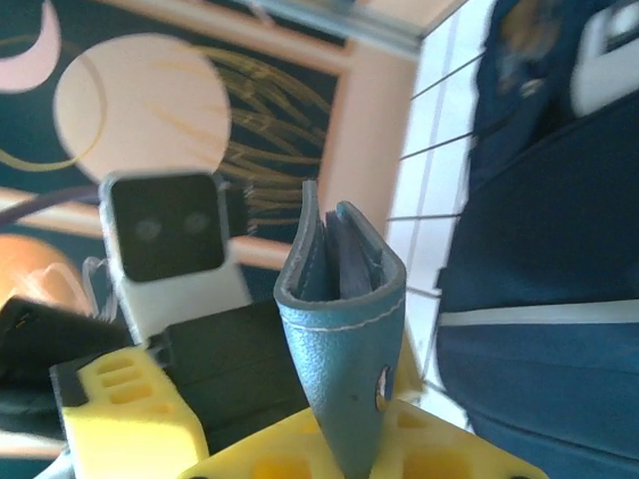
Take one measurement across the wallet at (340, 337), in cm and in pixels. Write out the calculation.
Real size ≈ 1.7 cm
Endpoints: (284, 327), (399, 349)
Size in the image = √((399 − 284)² + (349 − 327)²) = 117 px
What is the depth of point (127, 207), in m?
0.17
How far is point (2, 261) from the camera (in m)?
0.64
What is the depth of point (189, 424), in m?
0.10
